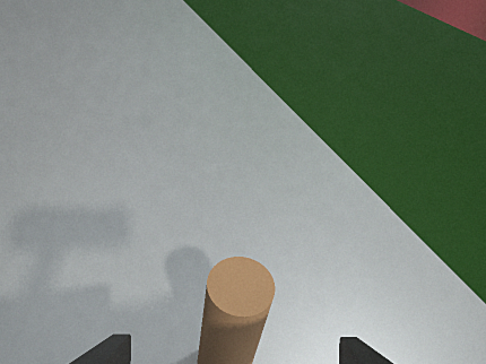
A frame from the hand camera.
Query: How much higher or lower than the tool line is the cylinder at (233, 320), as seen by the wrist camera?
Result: up 0.1 cm
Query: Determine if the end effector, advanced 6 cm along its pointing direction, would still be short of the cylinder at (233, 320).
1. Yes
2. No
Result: 2.
